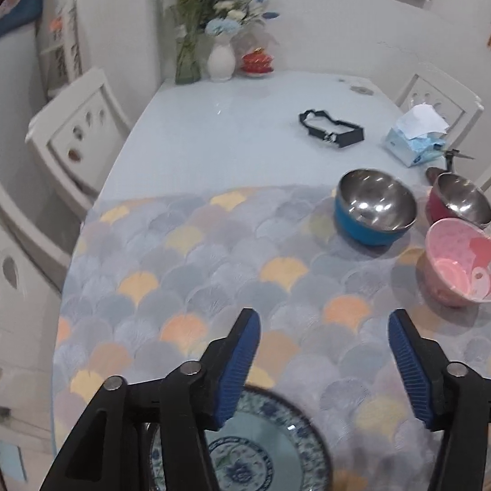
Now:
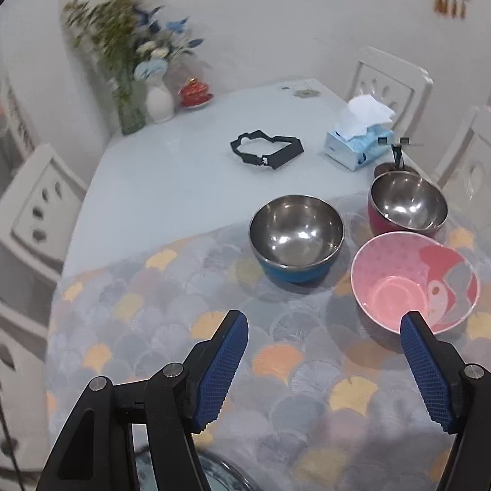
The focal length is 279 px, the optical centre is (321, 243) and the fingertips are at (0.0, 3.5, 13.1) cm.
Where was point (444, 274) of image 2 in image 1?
[488, 263]
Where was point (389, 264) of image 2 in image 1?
[445, 246]
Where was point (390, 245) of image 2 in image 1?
[451, 230]
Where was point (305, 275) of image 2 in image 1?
[380, 238]
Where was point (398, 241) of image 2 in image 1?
[458, 228]
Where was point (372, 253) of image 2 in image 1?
[437, 232]
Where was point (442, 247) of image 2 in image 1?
[490, 240]
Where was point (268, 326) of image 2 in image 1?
[340, 279]
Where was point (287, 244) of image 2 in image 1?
[364, 210]
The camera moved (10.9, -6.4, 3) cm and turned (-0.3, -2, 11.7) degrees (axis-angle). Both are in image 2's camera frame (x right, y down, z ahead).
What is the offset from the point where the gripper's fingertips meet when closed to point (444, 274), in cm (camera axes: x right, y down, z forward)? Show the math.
In image 1: (488, 263)
Lens distortion: too large to triangulate
Depth by eye ≈ 32.5 cm
Right of the camera ≈ 15.4 cm
Down from the camera ≈ 3.9 cm
From the fingertips = (right, down, depth) - fingertips = (15.4, 3.9, 32.5) - (0.0, 3.5, 13.1) = (15.4, 0.4, 19.4) cm
Between the fingers? no
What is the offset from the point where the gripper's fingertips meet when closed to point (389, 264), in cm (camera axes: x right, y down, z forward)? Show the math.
In image 1: (445, 246)
Lens distortion: too large to triangulate
Depth by eye ≈ 35.4 cm
Right of the camera ≈ 8.8 cm
Down from the camera ≈ 2.7 cm
From the fingertips = (right, down, depth) - fingertips = (8.8, 2.7, 35.4) - (0.0, 3.5, 13.1) = (8.8, -0.8, 22.3) cm
Between the fingers? no
